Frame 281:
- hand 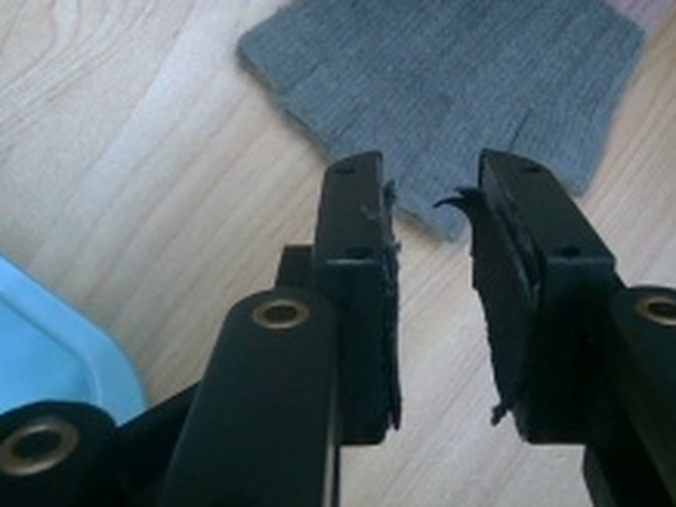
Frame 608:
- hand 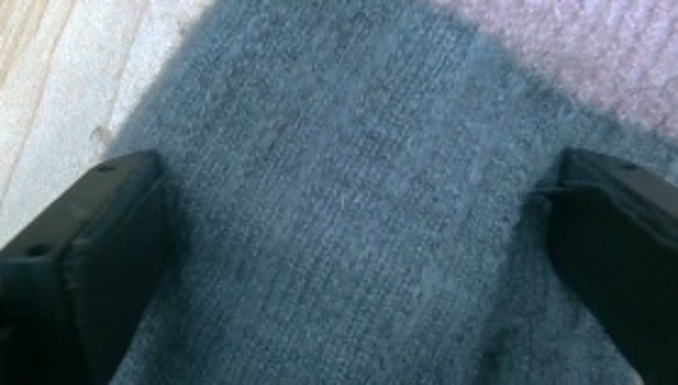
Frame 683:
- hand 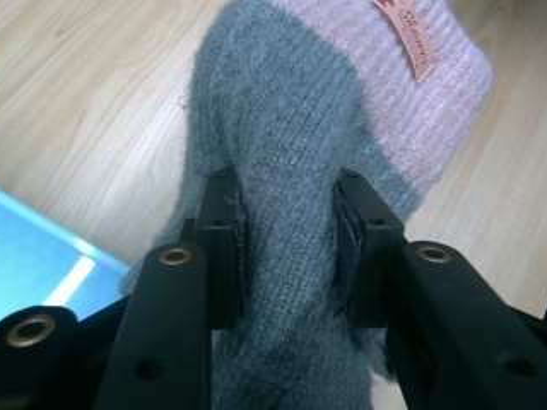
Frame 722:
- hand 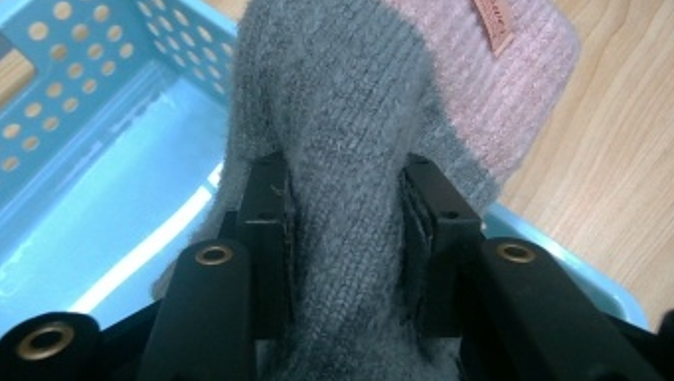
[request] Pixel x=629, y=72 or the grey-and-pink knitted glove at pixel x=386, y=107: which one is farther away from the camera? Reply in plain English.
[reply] Pixel x=629, y=72, by depth.
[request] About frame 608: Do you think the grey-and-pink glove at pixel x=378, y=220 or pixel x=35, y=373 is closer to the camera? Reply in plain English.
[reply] Closer: pixel x=35, y=373
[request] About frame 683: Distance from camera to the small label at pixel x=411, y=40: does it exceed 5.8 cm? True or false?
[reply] True.
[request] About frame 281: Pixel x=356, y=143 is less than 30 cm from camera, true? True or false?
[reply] True.
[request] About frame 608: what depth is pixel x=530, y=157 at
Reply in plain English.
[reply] I'd estimate 9.4 cm.
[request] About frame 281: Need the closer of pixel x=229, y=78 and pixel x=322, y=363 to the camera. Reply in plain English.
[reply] Pixel x=322, y=363, by the look of it.
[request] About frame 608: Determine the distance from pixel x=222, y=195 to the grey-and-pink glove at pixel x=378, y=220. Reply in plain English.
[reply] ~2.7 cm
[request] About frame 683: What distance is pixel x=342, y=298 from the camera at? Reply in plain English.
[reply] About 8.9 cm.
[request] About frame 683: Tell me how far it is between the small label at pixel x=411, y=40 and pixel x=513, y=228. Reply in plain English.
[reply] roughly 21.1 cm
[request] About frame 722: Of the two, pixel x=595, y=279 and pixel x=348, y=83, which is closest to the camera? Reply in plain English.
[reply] Pixel x=348, y=83, by the look of it.
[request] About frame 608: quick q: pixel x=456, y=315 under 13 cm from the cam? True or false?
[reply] True.
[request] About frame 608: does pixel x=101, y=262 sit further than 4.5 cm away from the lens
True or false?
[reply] True.
